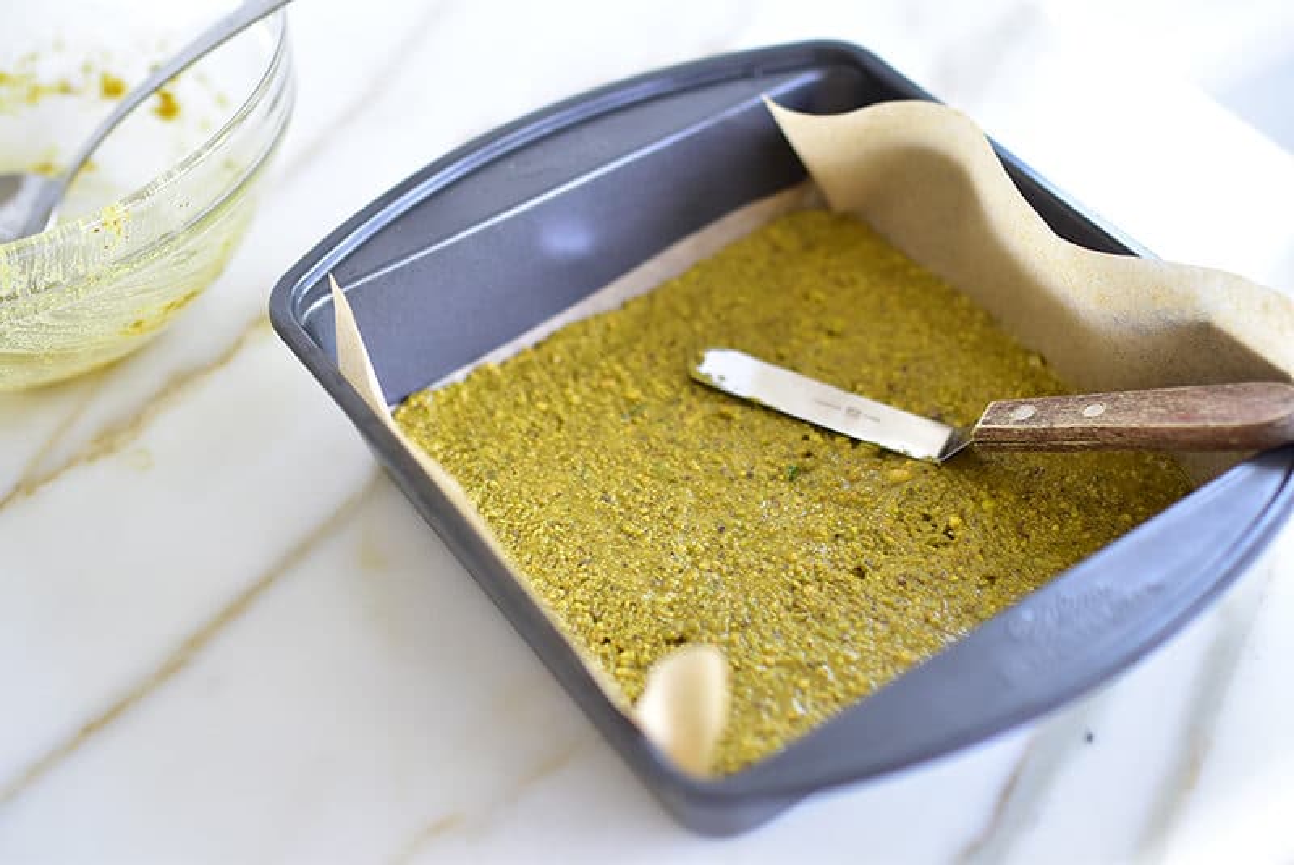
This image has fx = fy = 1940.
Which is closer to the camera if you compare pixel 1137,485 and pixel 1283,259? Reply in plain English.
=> pixel 1137,485
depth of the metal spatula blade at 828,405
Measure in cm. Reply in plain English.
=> Somewhere near 64.9 cm.
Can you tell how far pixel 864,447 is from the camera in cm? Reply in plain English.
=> 63.8 cm.
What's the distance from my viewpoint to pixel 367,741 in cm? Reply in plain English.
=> Close to 58.9 cm.
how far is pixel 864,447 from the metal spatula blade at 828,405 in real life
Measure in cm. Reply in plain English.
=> It's about 2.1 cm.
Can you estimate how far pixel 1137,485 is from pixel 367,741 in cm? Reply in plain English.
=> 25.4 cm
